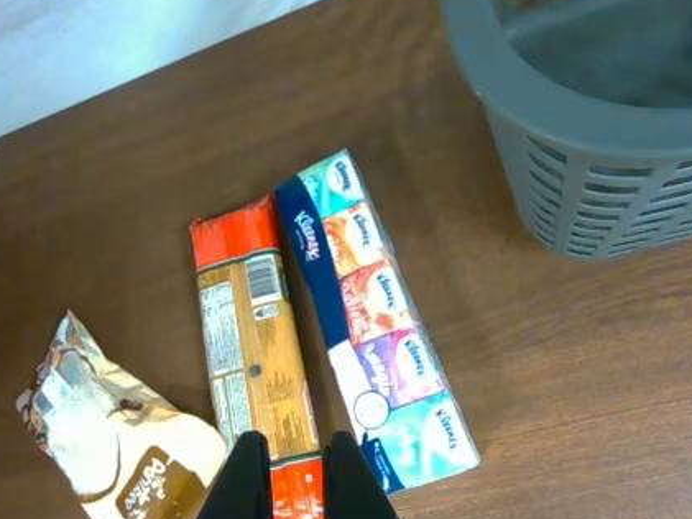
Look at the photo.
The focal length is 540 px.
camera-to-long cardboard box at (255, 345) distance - 452 millimetres
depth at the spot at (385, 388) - 388 millimetres
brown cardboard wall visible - No
